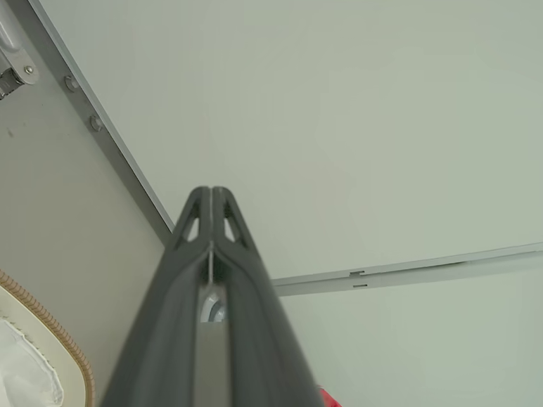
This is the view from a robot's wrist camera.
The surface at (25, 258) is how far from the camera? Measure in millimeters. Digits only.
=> 498
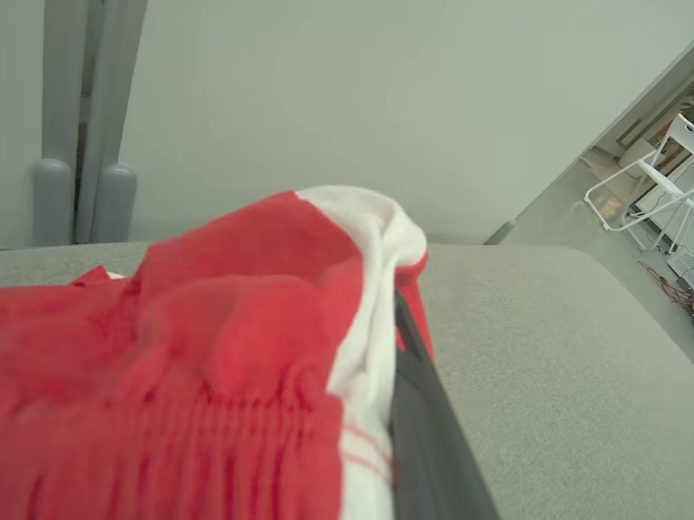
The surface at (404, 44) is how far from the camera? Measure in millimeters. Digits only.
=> 528
